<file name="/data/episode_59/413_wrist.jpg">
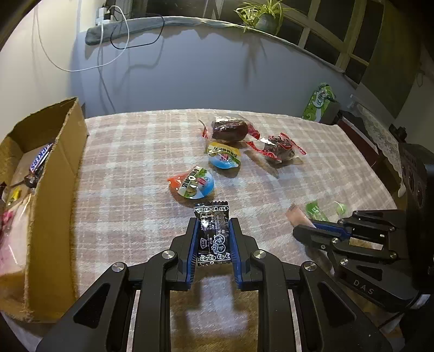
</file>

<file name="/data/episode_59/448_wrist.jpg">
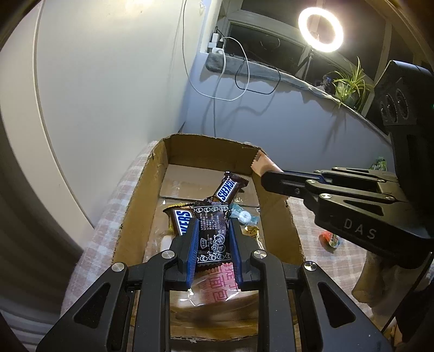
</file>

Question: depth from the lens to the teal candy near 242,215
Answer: About 9.1 in

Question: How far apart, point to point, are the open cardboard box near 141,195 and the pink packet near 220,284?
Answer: About 4.9 in

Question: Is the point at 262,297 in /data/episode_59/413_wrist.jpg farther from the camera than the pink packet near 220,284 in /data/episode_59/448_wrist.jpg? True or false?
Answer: False

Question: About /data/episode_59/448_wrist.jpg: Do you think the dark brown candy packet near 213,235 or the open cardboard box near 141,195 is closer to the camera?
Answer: The dark brown candy packet

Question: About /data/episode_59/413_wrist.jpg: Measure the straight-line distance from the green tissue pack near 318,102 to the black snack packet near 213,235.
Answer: About 36.8 in

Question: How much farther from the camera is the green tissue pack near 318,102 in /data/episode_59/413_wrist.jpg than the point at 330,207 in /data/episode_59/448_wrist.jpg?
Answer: 24.8 in

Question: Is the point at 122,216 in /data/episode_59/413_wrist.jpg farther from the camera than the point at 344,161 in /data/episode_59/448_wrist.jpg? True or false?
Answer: False

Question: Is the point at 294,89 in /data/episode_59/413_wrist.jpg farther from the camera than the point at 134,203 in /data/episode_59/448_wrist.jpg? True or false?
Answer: True

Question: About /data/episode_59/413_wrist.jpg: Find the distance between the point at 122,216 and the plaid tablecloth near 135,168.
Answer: About 2.4 in

